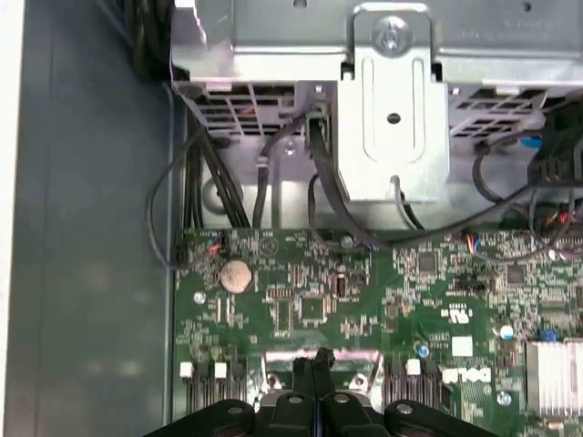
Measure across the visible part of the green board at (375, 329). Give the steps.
Actual span: about 23.6 cm
Edge pixels: (175, 319), (537, 338)
Span in the image = sqrt((537 - 175)^2 + (338 - 319)^2) = 362 px
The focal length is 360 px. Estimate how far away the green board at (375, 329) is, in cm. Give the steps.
Distance = focal length * actual span / span in the image = 360 * 23.6 / 362 = 23.5 cm
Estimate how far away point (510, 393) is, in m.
0.231
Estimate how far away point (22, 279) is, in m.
0.104
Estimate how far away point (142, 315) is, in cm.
19.0
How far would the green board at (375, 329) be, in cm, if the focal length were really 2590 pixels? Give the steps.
Distance = focal length * actual span / span in the image = 2590 * 23.6 / 362 = 168.9 cm
